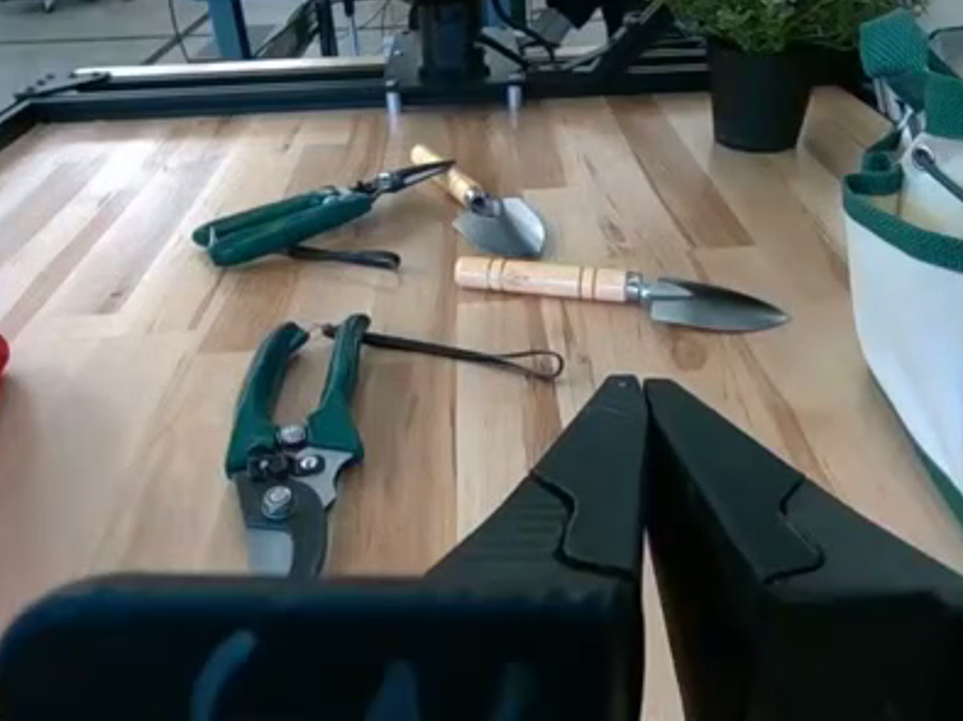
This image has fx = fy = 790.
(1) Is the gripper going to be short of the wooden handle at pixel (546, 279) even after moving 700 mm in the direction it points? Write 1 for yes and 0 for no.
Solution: 0
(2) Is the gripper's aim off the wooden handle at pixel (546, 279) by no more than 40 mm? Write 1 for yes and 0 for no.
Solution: 0
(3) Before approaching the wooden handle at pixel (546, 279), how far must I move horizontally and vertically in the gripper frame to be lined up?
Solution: 22 mm left and 85 mm down
